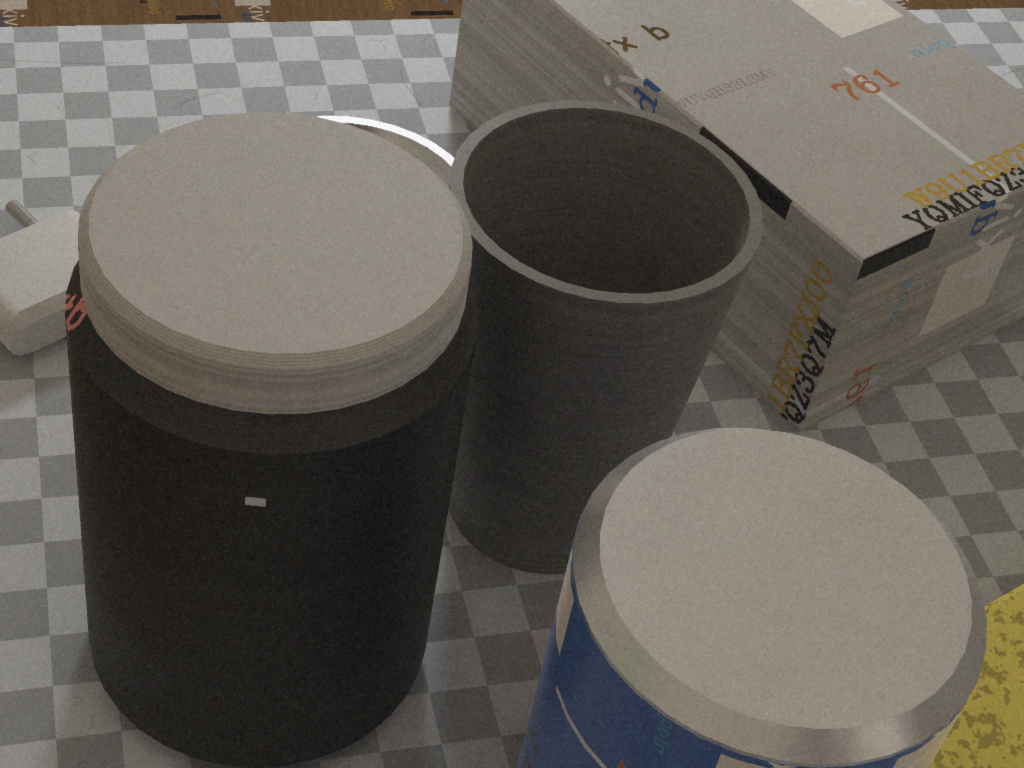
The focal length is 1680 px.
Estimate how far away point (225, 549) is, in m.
0.316
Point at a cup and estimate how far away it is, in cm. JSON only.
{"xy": [574, 344], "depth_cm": 35.7}
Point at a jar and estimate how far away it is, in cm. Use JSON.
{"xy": [266, 428], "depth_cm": 29.7}
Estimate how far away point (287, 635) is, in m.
0.336
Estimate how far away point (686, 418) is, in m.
0.472
